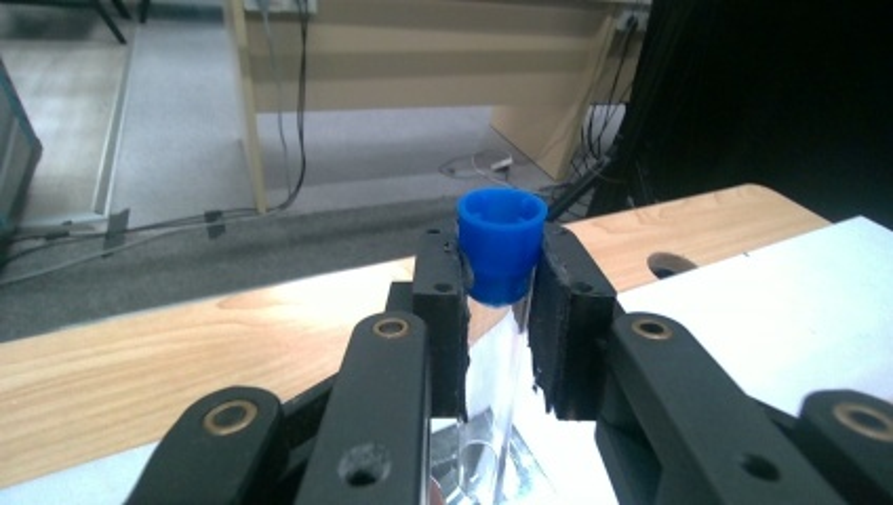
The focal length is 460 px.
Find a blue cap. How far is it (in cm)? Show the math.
Pixel: (500, 211)
Opposite edges: (502, 188), (502, 304)
Span in the image = 304 - 188 = 116 px
Real span: about 2.6 cm
Distance = focal length * real span / span in the image = 460 * 2.6 / 116 = 10.3 cm
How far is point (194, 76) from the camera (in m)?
2.359
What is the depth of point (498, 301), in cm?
9.7
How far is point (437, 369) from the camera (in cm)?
8.2
